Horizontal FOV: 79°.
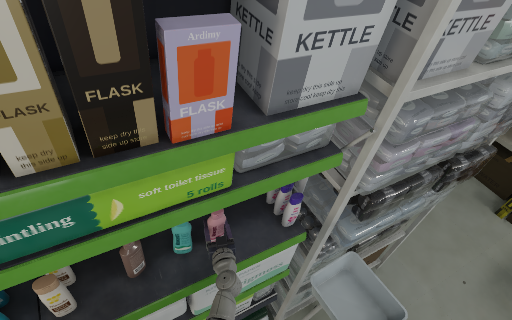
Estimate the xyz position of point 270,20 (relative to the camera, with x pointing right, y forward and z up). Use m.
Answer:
(0.026, 0.562, 0.251)

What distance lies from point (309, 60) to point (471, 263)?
2.840 metres

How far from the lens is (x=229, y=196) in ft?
2.459

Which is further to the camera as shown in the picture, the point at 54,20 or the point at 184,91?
the point at 184,91

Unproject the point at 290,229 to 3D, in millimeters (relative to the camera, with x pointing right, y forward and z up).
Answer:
(133, 1207, -269)

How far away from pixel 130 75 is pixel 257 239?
838mm

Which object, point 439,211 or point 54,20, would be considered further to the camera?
point 439,211

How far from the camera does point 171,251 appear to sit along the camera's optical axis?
3.542 ft

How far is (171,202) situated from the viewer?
68.1 cm

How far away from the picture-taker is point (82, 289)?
0.955m

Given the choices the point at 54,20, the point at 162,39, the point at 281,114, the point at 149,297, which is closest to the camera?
the point at 54,20

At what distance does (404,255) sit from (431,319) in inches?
19.53

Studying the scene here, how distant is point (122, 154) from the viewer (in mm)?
538

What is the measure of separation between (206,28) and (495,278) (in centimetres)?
314.3

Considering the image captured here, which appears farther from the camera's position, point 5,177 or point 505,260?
point 505,260

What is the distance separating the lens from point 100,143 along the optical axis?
0.508 metres

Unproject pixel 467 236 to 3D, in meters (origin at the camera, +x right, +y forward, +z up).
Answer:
(1.909, 2.820, -0.691)

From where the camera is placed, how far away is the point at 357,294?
157.2 centimetres

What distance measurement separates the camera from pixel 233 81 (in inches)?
21.38

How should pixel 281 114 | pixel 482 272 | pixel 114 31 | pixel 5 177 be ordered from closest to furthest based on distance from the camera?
pixel 114 31
pixel 5 177
pixel 281 114
pixel 482 272

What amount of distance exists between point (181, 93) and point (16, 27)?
219 mm

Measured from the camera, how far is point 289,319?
2117 mm

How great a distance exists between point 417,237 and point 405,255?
0.254m
